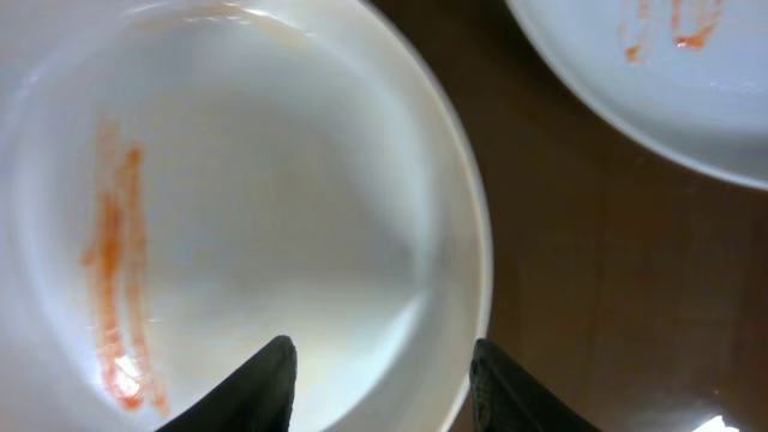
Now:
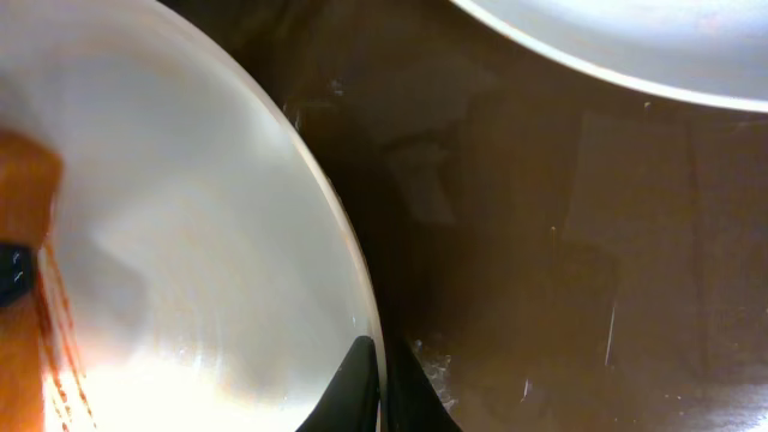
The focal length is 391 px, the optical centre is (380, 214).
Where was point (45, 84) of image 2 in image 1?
[161, 42]
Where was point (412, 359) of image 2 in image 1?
on the gripper
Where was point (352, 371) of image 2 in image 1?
on the gripper
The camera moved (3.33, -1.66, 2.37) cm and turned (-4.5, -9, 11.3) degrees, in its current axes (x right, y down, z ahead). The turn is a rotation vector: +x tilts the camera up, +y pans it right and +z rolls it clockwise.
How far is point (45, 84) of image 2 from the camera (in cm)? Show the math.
Match in image 1: (161, 42)
Lens distortion: small
Corrected for the turn = (161, 42) rotated by (4.5, 9, -11.3) degrees = (200, 58)
Shift in x = 200 - 45 = 155 px
Pixels from centre = 200 - 380 = -180 px
Depth = (focal length * move right - pixels from centre * move ahead) / shift = (391 * 3.33 - (-180) * 2.37) / 155 = (1302.03 - (-426.6)) / 155 = 1728.63 / 155 = 11.2 cm
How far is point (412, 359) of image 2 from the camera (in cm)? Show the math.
Match in image 1: it moves with the camera, so can't triangulate
Estimated depth: about 7.9 cm
